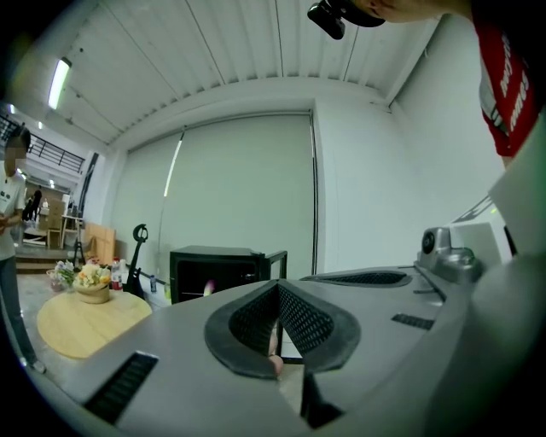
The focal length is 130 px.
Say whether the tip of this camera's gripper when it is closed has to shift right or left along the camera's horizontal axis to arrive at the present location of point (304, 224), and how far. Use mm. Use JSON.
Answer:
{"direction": "right", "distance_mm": 263}

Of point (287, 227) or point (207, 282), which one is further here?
point (287, 227)

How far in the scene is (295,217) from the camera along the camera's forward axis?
1.159 m

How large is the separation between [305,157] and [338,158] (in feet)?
1.176

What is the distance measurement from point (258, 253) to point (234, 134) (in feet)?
4.884

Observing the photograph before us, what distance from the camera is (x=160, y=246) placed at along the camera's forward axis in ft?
4.115

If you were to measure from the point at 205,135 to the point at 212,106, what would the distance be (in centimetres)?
39.0

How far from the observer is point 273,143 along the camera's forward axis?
1.288 m

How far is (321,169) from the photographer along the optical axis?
1.058 m

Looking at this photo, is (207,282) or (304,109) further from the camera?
(304,109)

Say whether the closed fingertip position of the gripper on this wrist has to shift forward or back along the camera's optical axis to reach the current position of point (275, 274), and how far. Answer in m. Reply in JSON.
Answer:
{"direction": "forward", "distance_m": 0.639}

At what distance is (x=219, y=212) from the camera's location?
4.052 ft

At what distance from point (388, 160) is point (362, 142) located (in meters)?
0.308

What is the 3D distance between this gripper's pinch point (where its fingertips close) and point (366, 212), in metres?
1.059

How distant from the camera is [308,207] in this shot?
1.161 metres

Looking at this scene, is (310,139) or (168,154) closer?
(310,139)

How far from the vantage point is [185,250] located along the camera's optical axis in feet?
1.619

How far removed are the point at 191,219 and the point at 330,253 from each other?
1.376 metres

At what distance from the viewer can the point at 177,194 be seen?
4.373ft

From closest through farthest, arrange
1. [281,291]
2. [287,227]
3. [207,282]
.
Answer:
[281,291]
[207,282]
[287,227]

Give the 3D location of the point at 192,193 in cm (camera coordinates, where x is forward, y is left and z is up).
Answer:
(130.6, 92.4, 27.0)

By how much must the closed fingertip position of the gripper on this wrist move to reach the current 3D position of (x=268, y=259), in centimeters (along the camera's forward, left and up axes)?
(40.0, 3.2, -12.1)

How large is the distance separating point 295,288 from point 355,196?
1053 millimetres

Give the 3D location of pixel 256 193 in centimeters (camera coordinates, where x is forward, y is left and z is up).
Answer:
(122.4, 17.1, 23.0)

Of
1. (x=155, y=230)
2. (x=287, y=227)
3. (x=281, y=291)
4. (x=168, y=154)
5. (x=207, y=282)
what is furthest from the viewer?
(x=168, y=154)

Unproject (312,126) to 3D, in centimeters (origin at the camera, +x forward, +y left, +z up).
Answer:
(128.0, -44.5, 104.7)

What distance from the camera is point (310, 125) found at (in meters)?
1.286
